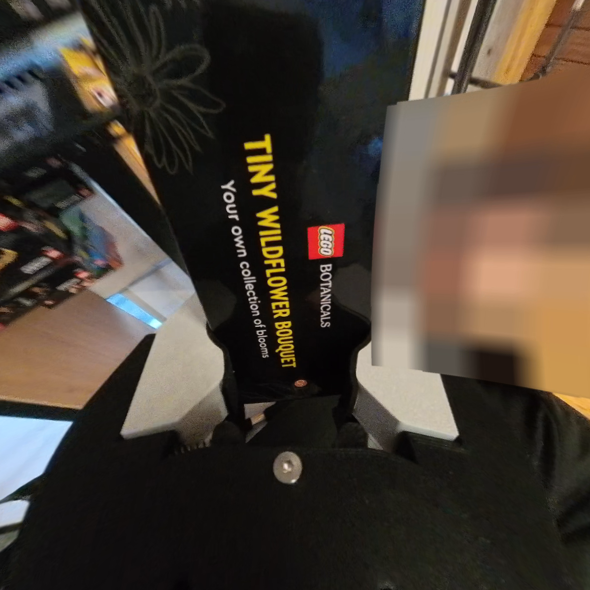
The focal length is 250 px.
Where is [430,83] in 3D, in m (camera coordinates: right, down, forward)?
(0.729, -1.139, 1.330)

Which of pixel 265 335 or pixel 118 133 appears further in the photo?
pixel 118 133

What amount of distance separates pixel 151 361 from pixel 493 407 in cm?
9.8

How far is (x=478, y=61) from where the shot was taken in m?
1.394

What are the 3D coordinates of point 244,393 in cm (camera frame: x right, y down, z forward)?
(-2.2, 4.3, 10.9)

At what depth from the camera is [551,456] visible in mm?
593

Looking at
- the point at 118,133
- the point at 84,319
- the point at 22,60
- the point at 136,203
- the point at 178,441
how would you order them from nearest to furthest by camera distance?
the point at 178,441
the point at 118,133
the point at 136,203
the point at 22,60
the point at 84,319

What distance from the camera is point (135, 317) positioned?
131.6cm

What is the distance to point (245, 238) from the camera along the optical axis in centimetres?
6.8

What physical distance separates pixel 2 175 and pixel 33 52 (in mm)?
414

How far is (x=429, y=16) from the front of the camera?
1128 mm

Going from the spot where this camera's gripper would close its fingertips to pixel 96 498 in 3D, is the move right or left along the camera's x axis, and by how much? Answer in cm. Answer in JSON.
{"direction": "left", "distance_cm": 3.9}

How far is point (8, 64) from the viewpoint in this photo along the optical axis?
592 mm

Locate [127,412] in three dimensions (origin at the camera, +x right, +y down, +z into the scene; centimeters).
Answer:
(-4.4, 3.1, 6.4)

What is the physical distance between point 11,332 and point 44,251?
27.3 cm

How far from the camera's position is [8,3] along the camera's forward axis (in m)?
0.242

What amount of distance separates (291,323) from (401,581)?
0.205 feet

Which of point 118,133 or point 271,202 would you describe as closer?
point 271,202

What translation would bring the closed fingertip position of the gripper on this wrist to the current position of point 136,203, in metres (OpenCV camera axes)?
(-0.274, -0.144, 0.276)

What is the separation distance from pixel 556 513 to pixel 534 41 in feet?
7.650

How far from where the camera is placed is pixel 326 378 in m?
0.107

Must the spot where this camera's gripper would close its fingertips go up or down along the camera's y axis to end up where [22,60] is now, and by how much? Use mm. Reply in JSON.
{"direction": "up", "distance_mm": 525}

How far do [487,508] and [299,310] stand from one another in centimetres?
6.2

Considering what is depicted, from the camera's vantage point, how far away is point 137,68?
0.155 feet

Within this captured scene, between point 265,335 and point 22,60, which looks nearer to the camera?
point 265,335

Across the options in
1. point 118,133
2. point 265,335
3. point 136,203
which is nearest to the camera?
point 265,335

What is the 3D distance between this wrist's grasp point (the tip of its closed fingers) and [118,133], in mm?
393
